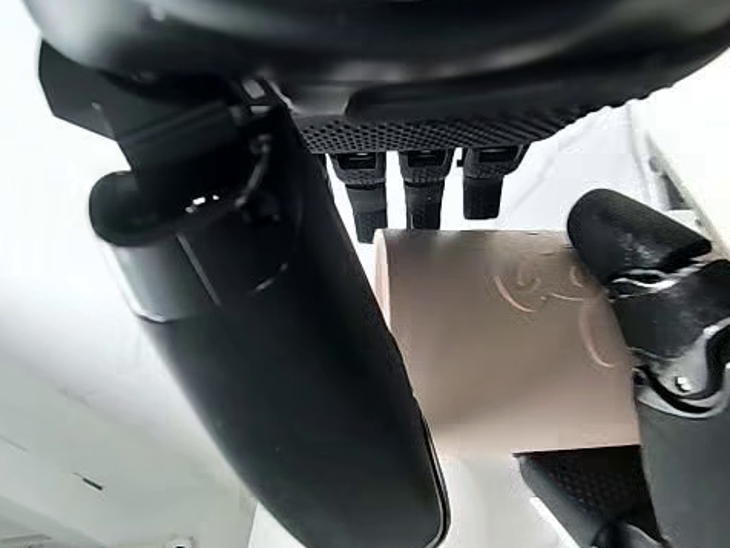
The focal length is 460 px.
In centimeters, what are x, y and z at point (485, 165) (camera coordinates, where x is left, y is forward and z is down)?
(-2.9, 11.2, -2.6)

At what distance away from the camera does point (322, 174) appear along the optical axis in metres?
0.073

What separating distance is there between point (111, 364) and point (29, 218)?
434mm

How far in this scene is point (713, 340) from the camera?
10.8 centimetres

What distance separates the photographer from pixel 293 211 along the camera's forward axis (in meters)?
0.065

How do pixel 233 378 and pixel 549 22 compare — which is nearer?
pixel 549 22

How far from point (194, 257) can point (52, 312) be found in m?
1.200

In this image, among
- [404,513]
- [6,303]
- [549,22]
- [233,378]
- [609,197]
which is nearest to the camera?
[549,22]

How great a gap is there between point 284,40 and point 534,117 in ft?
0.128

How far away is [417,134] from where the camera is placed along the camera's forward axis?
0.252 feet

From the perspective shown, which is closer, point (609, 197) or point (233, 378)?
point (233, 378)

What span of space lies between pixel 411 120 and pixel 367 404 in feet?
0.153

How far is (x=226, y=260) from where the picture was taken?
0.062 metres

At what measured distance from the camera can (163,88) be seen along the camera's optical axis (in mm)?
57

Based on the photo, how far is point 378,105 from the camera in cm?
6.0

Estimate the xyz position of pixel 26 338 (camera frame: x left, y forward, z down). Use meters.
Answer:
(0.798, 1.101, 0.152)

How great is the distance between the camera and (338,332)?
7.3 centimetres

